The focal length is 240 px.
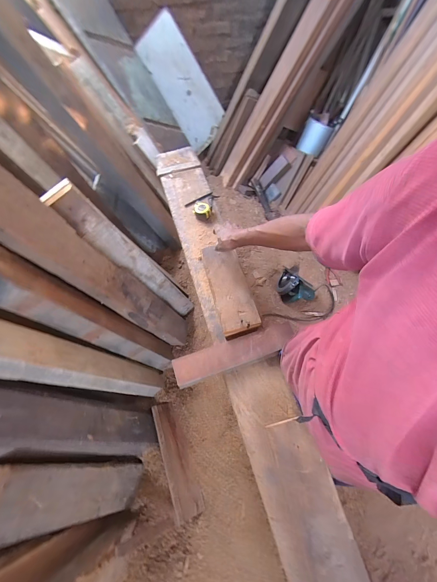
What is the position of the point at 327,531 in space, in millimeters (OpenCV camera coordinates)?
(231, 508, 511)

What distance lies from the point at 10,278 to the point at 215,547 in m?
1.01

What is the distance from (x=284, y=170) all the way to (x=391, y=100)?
618 millimetres

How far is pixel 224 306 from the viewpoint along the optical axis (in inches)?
28.99

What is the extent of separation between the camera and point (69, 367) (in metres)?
0.68

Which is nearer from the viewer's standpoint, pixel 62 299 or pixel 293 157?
pixel 62 299

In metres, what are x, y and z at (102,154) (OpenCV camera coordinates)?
(-0.477, -0.564, 0.999)

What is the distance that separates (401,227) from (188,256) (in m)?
0.73

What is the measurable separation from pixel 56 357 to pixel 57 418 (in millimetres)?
156

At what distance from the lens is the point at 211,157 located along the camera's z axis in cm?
180.1

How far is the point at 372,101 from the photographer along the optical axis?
1207 mm

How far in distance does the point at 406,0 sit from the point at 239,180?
50.53 inches

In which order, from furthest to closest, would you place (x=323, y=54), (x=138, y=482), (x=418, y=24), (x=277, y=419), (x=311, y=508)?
(x=323, y=54), (x=418, y=24), (x=138, y=482), (x=277, y=419), (x=311, y=508)

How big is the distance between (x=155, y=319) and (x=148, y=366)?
0.24m

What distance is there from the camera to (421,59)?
41.42 inches

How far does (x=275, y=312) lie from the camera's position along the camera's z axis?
1408mm

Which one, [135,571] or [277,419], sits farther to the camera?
[135,571]

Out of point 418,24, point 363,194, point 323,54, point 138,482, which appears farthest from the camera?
point 323,54

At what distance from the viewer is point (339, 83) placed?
1.73 meters

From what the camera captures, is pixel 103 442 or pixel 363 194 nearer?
pixel 363 194

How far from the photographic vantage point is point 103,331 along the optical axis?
78.9cm

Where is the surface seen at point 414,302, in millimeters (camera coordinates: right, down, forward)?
(175, 10, 216)

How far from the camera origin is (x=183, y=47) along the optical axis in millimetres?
1171
